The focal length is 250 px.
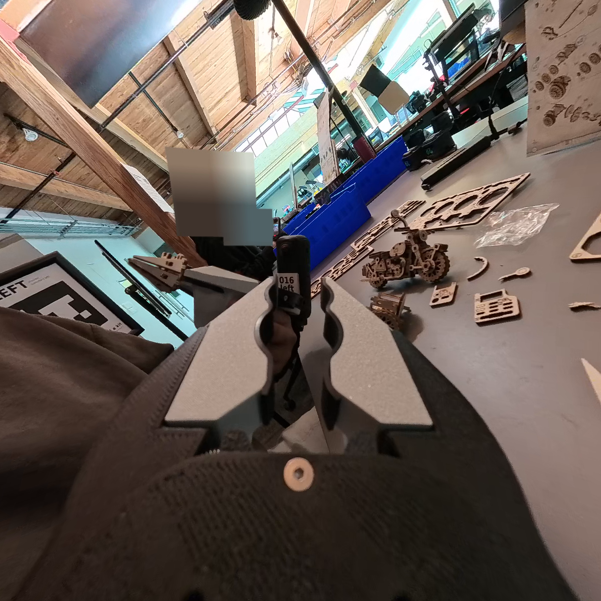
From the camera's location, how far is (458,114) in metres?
1.943

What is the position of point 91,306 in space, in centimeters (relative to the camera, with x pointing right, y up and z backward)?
(-58.7, -1.8, -70.9)

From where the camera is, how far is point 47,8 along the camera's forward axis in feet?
5.493

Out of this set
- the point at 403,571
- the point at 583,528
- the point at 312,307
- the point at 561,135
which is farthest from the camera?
the point at 312,307

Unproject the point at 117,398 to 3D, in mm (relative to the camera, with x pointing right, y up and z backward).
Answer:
(-194, -104, -267)

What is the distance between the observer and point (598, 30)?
0.823ft

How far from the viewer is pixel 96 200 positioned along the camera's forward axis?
4061 mm

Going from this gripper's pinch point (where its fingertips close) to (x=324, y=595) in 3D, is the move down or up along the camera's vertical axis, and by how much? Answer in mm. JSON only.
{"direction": "down", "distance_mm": 58}

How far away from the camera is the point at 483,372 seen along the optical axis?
0.169m

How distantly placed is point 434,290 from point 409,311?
0.109 feet

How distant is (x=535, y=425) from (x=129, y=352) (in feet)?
1.372

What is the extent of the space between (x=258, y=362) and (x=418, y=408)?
4.7 cm

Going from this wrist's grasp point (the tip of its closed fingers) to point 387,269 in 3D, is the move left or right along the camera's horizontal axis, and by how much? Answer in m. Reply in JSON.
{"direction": "right", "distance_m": 0.114}

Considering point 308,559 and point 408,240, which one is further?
point 408,240

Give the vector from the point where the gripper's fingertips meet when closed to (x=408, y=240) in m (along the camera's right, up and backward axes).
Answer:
(0.128, 0.057, -0.146)

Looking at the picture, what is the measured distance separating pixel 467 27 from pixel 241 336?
101.05 inches

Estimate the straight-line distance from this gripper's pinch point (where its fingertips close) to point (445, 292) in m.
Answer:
0.175

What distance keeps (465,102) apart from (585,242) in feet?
7.764

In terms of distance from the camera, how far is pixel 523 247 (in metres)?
0.230

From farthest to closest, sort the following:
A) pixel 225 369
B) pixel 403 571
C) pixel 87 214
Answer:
pixel 87 214 → pixel 225 369 → pixel 403 571

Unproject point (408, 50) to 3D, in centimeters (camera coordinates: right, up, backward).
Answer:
(204.1, 472.5, -477.3)

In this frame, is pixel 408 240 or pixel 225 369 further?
pixel 408 240

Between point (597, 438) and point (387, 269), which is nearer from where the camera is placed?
point (597, 438)

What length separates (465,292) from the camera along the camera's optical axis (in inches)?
9.36

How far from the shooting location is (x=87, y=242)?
4.246 meters

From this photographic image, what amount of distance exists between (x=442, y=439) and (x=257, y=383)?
0.160 ft

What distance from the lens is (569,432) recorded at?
12.0 cm
